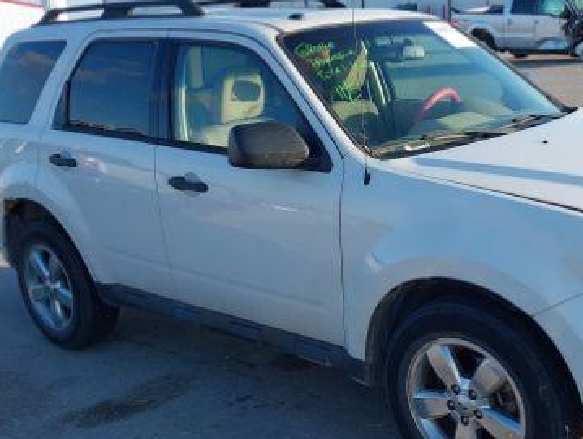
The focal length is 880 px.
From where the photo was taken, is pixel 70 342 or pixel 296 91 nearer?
pixel 296 91

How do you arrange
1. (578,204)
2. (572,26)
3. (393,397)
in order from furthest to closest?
1. (572,26)
2. (393,397)
3. (578,204)

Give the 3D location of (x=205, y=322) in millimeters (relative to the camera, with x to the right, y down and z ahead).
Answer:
(-435, 526, 4527)

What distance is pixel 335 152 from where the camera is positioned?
146 inches

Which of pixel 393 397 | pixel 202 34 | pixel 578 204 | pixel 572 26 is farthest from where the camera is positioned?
pixel 572 26

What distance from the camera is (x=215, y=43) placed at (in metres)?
4.36

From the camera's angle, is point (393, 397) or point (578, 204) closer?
point (578, 204)

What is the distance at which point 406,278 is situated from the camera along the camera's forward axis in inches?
133

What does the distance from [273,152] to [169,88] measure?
1099mm

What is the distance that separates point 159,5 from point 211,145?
1.03m

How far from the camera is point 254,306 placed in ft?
13.7

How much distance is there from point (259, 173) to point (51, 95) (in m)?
1.89

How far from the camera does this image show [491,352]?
3.19 meters

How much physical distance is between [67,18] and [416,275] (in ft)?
11.0

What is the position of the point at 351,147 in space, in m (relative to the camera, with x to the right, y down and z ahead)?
(0.25, -0.30, 3.70)

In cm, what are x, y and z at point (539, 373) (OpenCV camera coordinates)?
(88, 54, 305)

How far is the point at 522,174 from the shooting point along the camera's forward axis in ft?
10.9

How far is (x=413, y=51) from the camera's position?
14.8ft

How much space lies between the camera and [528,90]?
15.4 feet

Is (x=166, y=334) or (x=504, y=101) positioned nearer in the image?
(x=504, y=101)

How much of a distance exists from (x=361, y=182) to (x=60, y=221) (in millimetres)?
2286

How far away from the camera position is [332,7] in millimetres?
5123

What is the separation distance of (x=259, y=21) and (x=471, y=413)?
6.95ft
